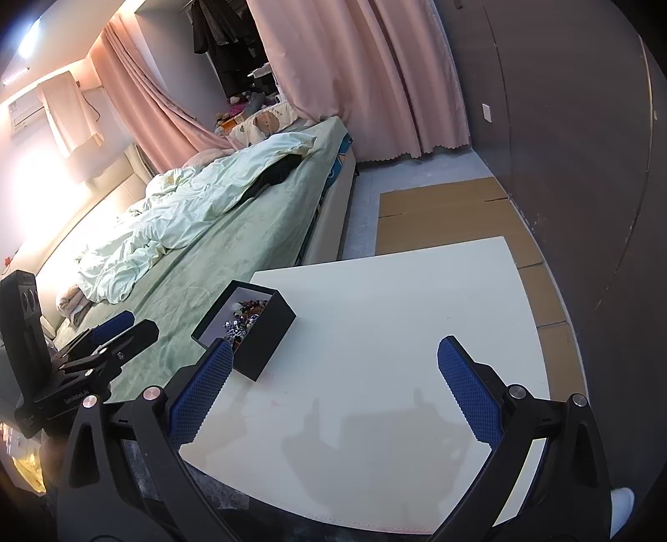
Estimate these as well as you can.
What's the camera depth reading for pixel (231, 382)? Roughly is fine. about 32 cm
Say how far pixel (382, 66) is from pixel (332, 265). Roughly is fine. about 142 cm
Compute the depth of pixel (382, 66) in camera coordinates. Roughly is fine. about 116 cm
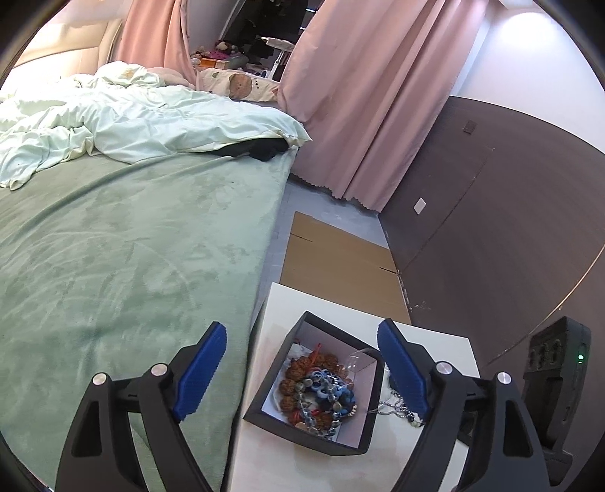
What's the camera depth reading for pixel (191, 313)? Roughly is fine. about 25 cm
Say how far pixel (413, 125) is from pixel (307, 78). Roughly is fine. about 77 cm
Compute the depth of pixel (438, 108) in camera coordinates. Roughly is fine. about 118 cm
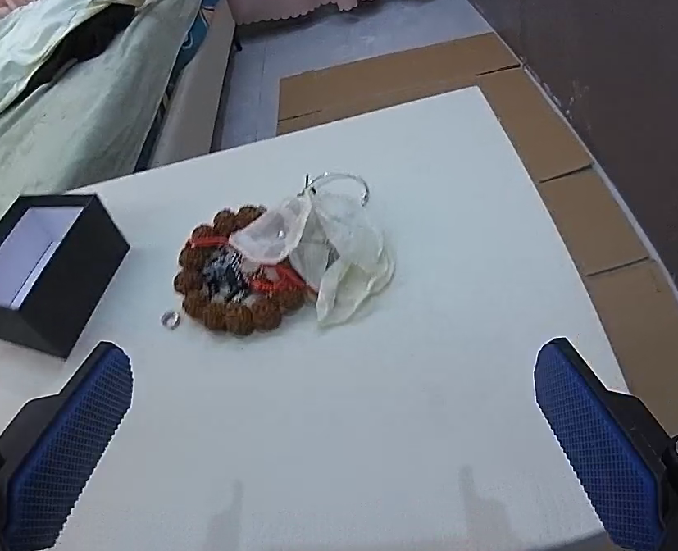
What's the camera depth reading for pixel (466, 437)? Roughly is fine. about 24 cm
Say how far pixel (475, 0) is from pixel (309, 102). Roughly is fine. about 71 cm
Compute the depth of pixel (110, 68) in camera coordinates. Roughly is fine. about 74 cm
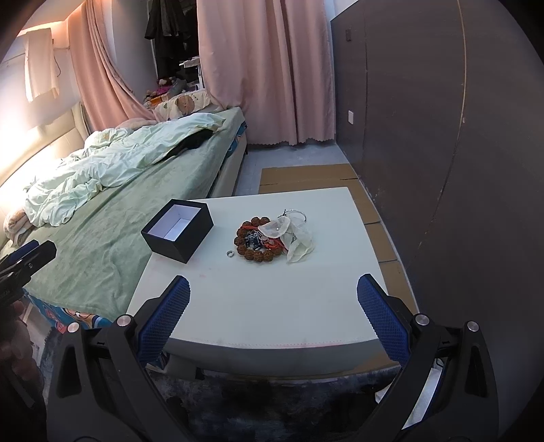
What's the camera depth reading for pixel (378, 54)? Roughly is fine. about 69 cm
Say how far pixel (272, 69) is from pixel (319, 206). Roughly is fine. about 152 cm
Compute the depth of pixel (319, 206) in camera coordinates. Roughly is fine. about 47 cm
